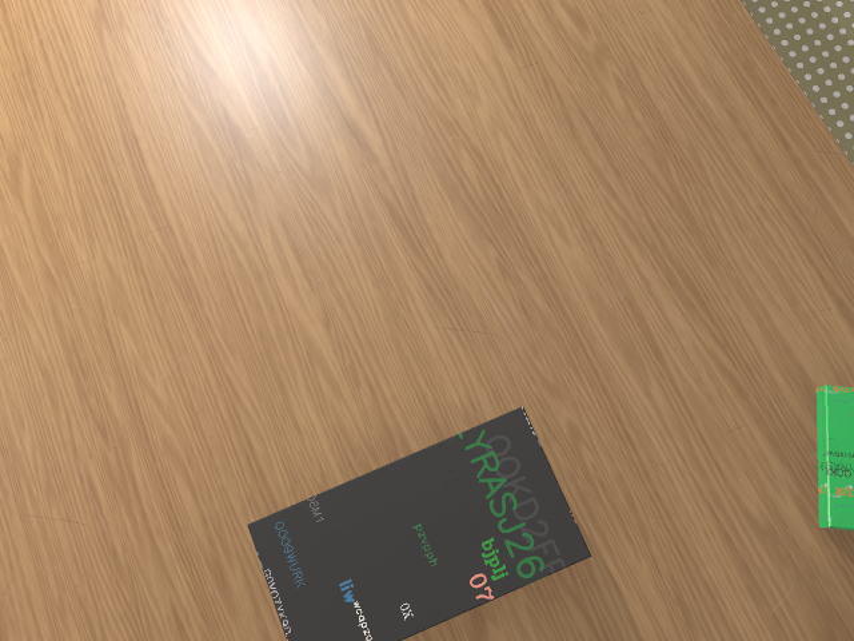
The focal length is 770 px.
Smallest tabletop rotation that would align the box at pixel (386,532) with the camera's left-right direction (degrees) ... 23°
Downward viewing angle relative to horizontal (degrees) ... 75°
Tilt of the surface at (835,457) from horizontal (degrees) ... 1°
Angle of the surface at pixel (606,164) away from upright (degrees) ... 90°
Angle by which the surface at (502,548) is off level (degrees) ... 0°
